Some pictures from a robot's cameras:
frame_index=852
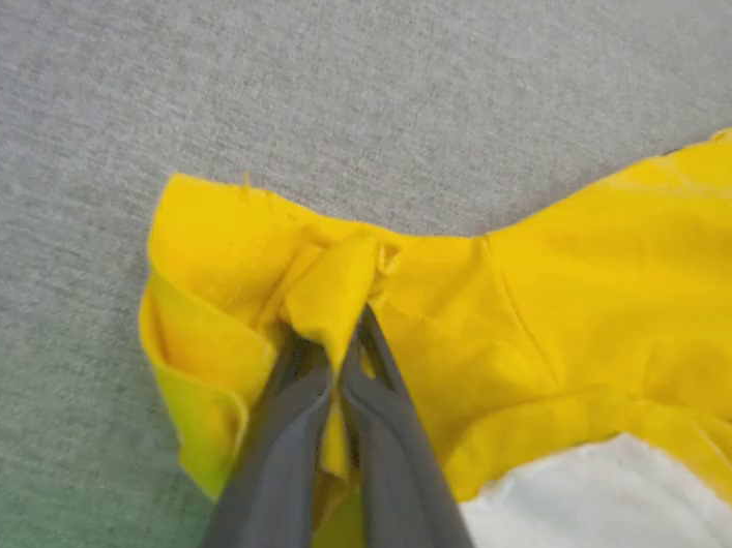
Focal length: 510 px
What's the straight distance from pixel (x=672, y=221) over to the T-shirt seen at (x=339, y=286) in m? 0.092 meters.
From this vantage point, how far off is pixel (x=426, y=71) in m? 0.130 meters.
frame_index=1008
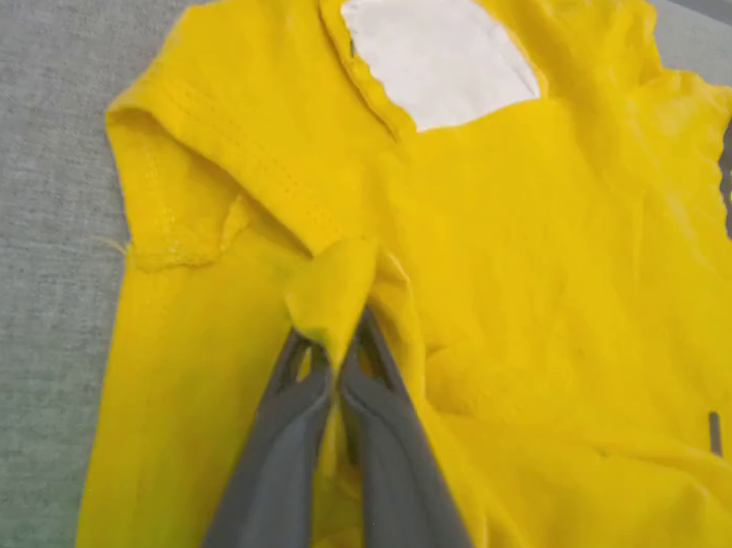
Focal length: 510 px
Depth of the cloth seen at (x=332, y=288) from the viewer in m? 0.089 meters.
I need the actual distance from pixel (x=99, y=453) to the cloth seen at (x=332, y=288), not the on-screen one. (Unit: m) 0.054 meters.
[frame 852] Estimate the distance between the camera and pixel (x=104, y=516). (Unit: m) 0.076 meters.
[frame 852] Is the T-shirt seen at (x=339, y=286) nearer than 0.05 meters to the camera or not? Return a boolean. False
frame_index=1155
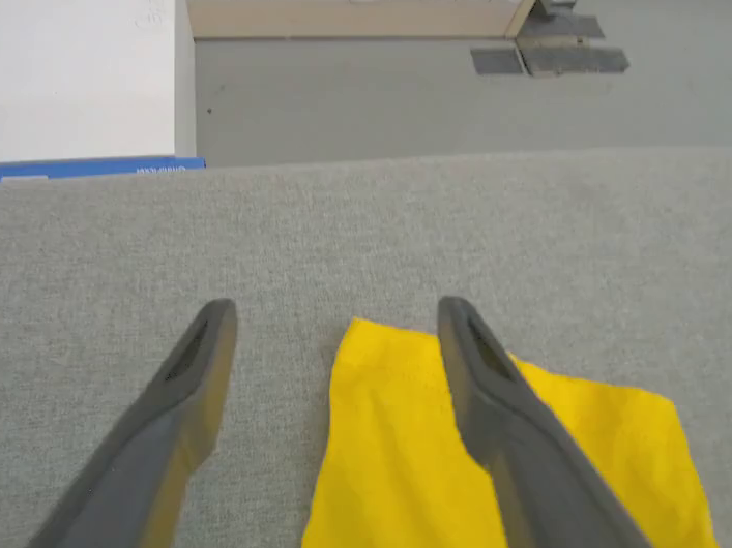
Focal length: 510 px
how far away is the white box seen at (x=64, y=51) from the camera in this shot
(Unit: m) 0.483 meters.
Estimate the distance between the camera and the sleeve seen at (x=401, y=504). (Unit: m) 0.164 meters.
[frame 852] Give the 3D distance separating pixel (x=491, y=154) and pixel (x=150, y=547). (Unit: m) 0.111 meters.
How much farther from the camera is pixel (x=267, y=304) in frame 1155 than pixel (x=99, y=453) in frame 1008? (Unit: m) 0.098 meters.
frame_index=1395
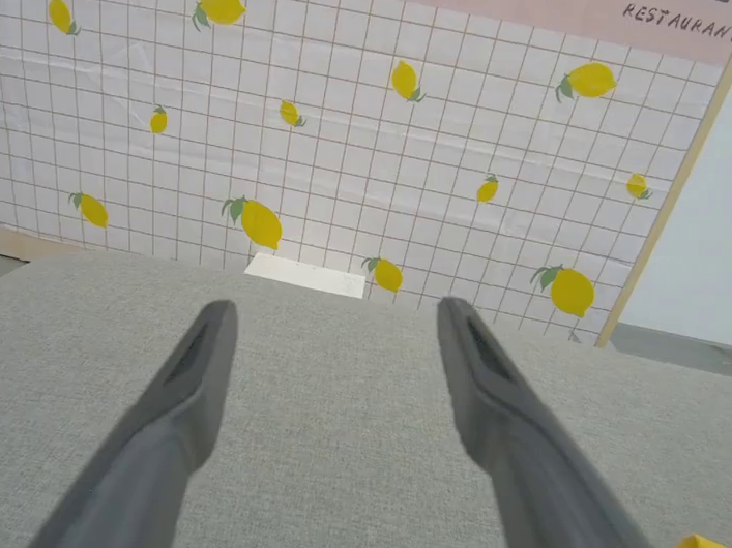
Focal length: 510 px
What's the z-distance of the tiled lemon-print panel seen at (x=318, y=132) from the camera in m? 0.882 meters.
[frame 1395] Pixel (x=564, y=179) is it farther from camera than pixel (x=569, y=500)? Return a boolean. True
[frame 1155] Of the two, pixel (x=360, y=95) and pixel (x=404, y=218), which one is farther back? Pixel (x=360, y=95).
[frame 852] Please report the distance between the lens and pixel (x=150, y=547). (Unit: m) 0.077 meters.
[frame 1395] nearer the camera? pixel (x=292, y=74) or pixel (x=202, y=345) Pixel (x=202, y=345).
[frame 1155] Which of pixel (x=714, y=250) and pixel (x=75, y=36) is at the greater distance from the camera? Pixel (x=75, y=36).
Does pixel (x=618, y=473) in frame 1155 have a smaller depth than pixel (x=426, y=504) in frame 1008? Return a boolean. False
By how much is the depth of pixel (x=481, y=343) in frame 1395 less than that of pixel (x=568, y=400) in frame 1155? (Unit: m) 0.094 meters.
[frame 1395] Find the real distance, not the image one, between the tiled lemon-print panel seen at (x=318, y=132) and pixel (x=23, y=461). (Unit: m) 0.740 meters.
